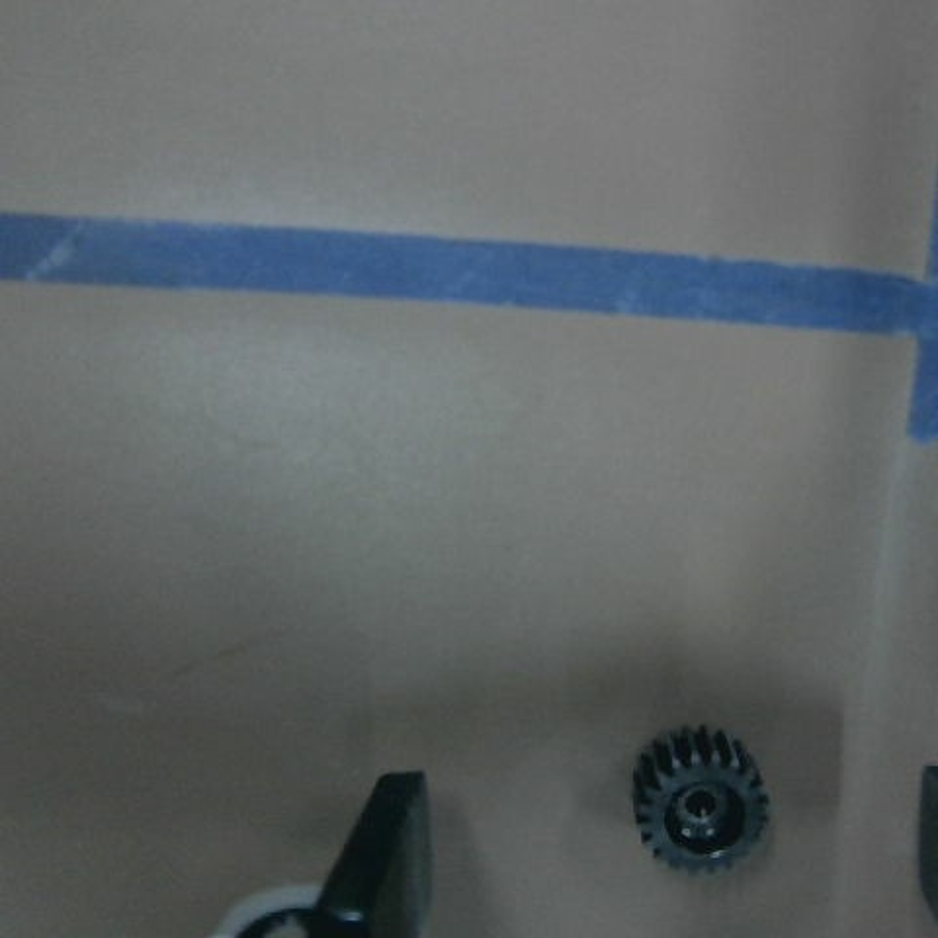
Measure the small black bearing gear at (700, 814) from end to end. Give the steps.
Physical size ≈ 2.2 cm
Edge pixels: (700, 727), (700, 870)
Size in pixels = 870 - 727 = 143 px
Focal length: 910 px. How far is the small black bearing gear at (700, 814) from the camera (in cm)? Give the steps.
Depth = focal length · physical size / size in pixels = 910 · 2.2 / 143 = 14.0 cm
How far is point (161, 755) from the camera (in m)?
0.152
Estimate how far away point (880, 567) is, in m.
0.153
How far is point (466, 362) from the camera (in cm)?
14.4
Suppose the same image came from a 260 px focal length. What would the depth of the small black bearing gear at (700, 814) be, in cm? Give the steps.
Depth = focal length · physical size / size in pixels = 260 · 2.2 / 143 = 4.0 cm
